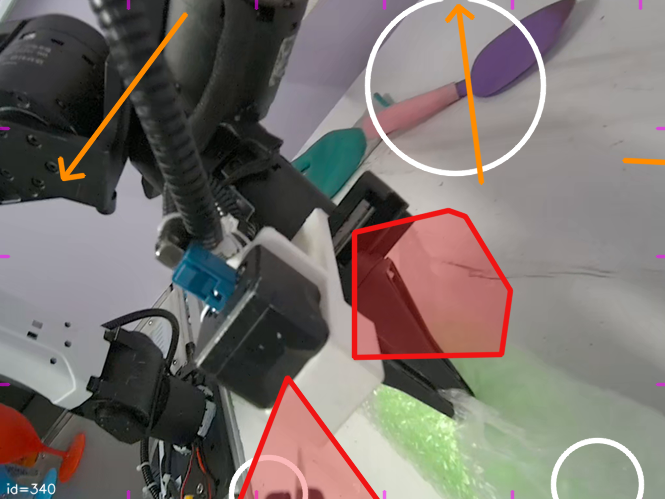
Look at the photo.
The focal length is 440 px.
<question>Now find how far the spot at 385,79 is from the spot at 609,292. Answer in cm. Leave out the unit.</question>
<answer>39.9</answer>
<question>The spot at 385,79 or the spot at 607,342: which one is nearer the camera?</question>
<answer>spot at 607,342</answer>
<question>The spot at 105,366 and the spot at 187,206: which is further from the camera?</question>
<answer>spot at 105,366</answer>
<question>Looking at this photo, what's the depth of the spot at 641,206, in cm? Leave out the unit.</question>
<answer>29.7</answer>
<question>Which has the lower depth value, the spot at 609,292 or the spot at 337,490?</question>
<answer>spot at 609,292</answer>
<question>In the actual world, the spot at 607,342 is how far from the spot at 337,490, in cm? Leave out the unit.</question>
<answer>20.9</answer>
